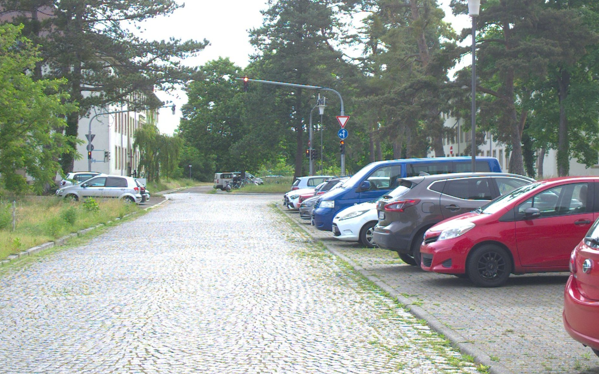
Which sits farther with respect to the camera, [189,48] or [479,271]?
[189,48]

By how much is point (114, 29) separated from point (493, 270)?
5861cm

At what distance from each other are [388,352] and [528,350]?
50.3 inches

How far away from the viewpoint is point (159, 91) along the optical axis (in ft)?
234

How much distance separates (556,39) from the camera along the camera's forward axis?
50427 millimetres

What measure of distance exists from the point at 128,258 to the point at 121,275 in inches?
139

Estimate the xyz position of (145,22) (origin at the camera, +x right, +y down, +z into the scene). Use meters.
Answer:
(-10.10, -10.72, 71.91)

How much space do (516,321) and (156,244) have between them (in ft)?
42.7

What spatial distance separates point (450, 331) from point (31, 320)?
440 cm

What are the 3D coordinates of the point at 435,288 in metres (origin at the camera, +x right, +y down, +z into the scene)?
(1.89, 1.40, 15.28)

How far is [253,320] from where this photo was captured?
37.4 ft

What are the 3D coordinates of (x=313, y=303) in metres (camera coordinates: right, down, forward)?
(0.17, 1.39, 13.14)

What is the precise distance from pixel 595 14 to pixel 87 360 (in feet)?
177

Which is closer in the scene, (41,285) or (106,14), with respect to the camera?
(41,285)

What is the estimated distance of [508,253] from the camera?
15.0 meters

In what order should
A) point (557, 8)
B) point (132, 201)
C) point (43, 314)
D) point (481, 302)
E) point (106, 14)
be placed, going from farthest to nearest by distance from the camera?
point (106, 14), point (557, 8), point (132, 201), point (481, 302), point (43, 314)

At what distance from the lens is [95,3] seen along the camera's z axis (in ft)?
210

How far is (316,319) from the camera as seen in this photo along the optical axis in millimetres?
11680

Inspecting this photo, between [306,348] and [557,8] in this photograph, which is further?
[557,8]

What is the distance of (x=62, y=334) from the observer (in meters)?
10.5

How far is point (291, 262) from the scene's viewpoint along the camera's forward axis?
1937cm

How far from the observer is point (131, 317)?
11741 mm

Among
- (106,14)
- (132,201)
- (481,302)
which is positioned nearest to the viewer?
(481,302)
